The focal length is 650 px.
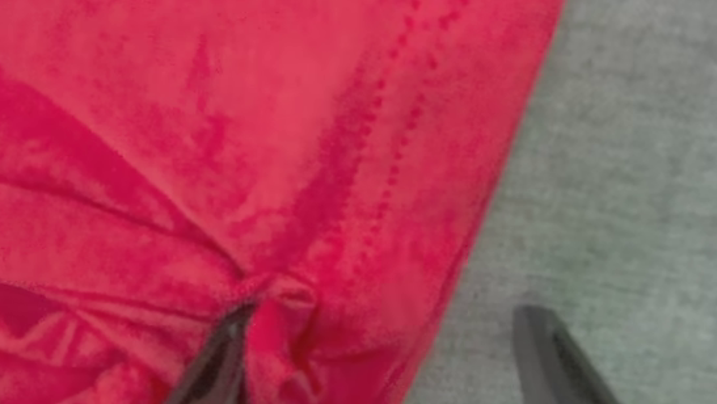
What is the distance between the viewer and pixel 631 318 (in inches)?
3.90

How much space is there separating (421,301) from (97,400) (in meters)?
0.055

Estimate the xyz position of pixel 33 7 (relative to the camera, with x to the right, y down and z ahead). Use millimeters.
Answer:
(-50, -30, 104)

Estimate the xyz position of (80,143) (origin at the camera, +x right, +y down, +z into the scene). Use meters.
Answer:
(-0.044, -0.009, 0.104)

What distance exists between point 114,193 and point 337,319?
4.1 centimetres

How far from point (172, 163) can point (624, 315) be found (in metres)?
0.075

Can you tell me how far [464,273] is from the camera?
0.331 feet

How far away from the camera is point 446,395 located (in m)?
0.103

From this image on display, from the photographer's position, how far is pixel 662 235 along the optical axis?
9.8 cm

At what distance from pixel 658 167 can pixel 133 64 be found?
0.269 feet

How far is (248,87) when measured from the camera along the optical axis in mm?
101

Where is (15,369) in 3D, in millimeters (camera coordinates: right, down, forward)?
(-58, 28, 106)

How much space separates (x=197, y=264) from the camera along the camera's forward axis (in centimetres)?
10.1

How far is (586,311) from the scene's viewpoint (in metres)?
0.100

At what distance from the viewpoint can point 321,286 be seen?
0.099 m

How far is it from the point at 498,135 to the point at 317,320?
3.9 cm

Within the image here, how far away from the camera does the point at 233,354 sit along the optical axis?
0.298ft
